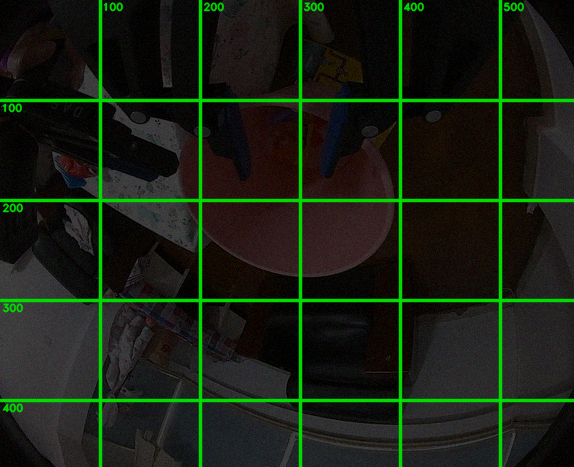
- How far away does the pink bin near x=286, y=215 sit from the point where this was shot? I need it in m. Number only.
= 0.34
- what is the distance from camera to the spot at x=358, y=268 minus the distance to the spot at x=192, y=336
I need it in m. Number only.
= -0.48
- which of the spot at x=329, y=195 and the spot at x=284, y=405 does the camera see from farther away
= spot at x=284, y=405
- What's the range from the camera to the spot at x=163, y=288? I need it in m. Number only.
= 1.49
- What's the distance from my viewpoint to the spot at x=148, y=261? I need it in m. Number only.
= 1.37
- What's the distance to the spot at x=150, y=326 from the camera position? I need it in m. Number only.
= 1.38
